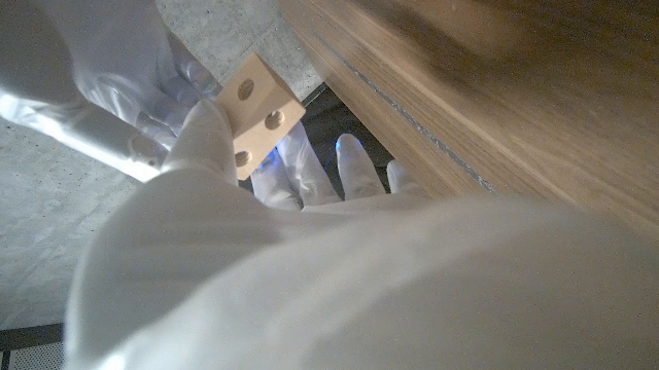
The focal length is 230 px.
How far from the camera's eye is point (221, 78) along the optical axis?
2.225ft

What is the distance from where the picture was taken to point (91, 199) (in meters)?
0.73

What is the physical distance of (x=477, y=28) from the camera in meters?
0.14

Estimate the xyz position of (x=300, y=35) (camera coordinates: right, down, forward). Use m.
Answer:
(-0.064, -0.379, 0.605)

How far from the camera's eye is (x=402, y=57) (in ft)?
0.78

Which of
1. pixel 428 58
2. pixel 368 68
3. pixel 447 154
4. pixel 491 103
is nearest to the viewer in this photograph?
pixel 491 103

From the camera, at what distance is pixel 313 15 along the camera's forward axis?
40.5 cm

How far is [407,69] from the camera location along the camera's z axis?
0.799 ft

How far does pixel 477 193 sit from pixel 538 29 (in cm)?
21.9

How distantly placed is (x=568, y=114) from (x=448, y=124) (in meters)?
0.12

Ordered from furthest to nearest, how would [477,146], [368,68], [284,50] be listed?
[284,50] → [368,68] → [477,146]

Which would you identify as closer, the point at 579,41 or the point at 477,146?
the point at 579,41

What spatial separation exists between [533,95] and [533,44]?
0.03 m

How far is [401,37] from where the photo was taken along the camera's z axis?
0.21 meters

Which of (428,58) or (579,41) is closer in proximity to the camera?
(579,41)

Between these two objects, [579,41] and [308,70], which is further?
[308,70]

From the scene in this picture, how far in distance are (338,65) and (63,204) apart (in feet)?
2.94

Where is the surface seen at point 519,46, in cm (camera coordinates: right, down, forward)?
(10.5, -7.2, 12.3)

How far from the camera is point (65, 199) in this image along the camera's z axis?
692mm

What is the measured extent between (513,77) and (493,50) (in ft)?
0.06

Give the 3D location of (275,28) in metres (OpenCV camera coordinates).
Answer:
(-0.141, -0.433, 0.661)

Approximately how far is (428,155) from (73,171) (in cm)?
92.0

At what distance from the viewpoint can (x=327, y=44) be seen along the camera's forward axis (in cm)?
44.3
